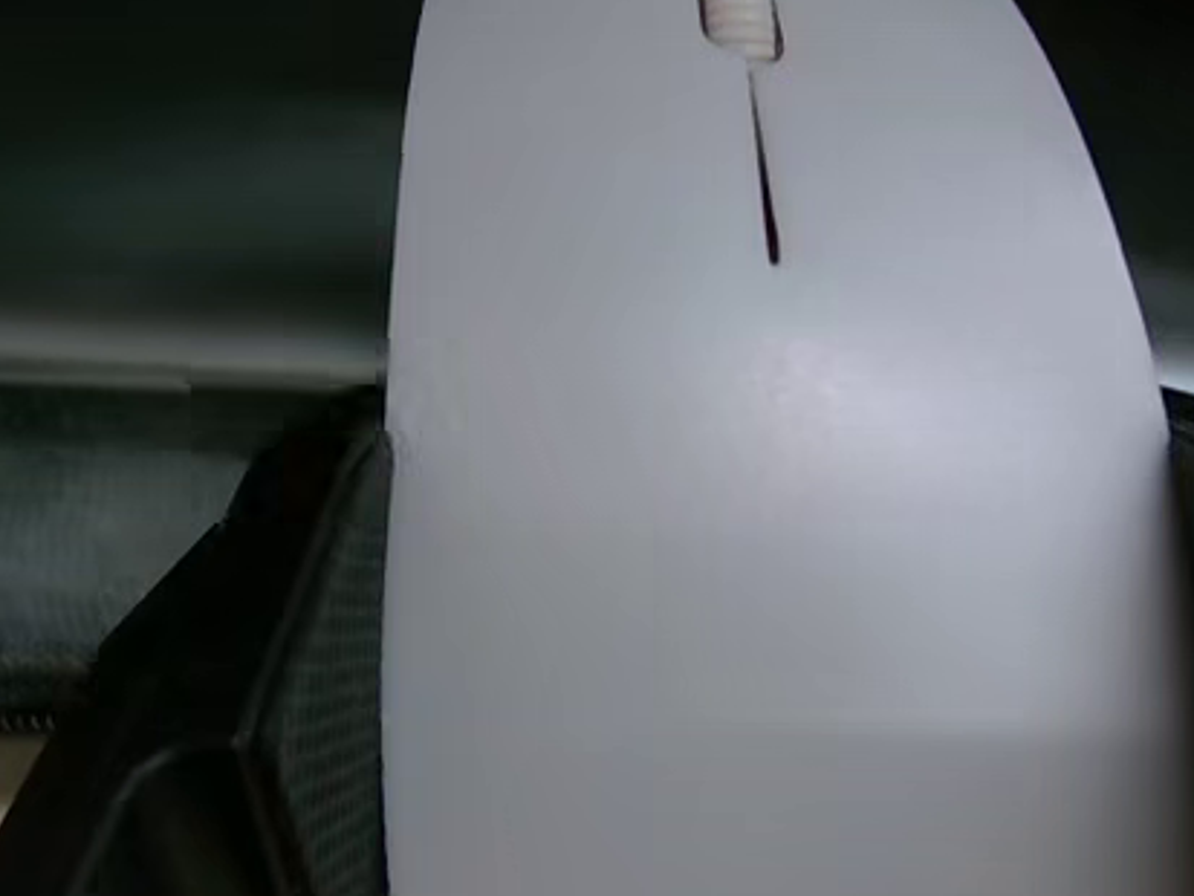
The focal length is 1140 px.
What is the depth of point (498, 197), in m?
0.090
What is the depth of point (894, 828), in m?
0.071
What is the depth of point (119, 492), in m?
0.115
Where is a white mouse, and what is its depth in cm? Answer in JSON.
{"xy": [790, 680], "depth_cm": 7.3}
